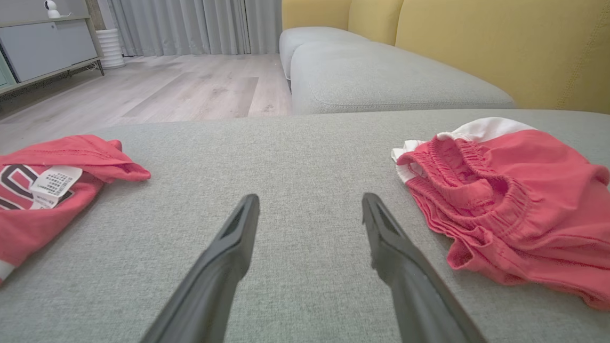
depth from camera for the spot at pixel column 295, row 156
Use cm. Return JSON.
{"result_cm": 28.8}
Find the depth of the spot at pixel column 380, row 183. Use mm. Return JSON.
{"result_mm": 242}
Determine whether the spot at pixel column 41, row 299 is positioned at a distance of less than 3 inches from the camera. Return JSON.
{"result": false}
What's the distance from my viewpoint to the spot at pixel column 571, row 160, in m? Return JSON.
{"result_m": 0.208}
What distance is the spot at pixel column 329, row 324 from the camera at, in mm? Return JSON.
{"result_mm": 144}
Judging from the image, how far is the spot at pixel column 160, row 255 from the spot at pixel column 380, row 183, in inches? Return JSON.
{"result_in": 7.5}
